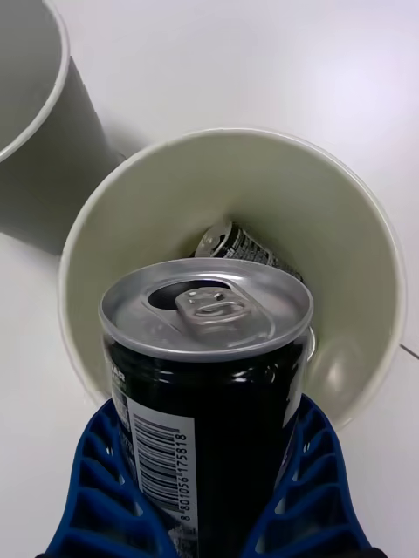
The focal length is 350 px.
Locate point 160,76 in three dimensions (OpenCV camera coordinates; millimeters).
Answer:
(-70, -317, 524)

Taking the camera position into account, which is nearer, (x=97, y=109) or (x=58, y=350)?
(x=58, y=350)

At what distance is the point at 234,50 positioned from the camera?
1.719 ft

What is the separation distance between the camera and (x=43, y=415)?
415mm

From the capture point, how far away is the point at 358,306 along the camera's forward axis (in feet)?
0.828

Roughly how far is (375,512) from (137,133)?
0.569 metres

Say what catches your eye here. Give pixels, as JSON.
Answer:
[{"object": "can", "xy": [210, 384]}]

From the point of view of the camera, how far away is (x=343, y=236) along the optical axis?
25.2 cm

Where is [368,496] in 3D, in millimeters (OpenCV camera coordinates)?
(182, 241, 378)

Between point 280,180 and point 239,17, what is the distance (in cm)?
44.2

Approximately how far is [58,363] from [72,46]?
19.95 inches

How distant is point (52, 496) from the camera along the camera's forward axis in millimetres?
390

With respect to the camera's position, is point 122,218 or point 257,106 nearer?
point 122,218

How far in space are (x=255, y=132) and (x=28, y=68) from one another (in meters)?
0.271

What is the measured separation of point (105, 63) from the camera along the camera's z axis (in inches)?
21.26

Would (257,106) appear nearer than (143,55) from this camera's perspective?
Yes

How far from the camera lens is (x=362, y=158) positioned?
46.6 cm

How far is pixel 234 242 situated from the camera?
0.319m
